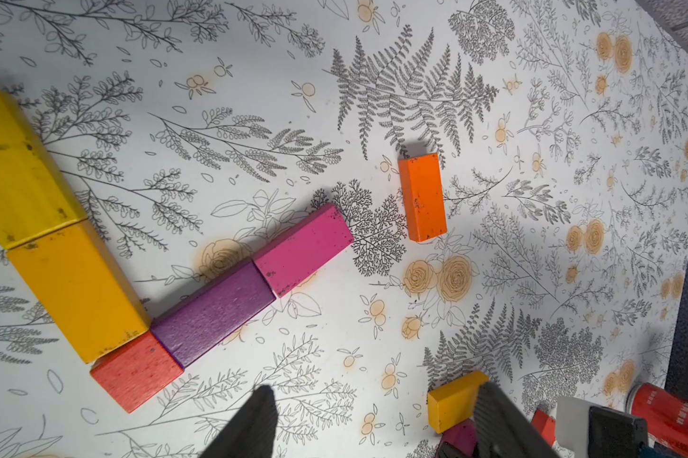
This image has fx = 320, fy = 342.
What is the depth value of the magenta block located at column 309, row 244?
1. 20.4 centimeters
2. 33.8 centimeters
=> 1.
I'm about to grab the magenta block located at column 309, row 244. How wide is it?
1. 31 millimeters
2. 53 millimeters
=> 1.
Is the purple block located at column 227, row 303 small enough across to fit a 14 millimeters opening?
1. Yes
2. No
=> 2.
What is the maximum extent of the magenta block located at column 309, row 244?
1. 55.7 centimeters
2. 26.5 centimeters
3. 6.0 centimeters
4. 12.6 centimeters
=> 3.
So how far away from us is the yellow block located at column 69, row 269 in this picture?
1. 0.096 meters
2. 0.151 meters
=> 2.
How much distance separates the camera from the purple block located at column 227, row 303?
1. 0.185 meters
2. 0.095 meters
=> 1.
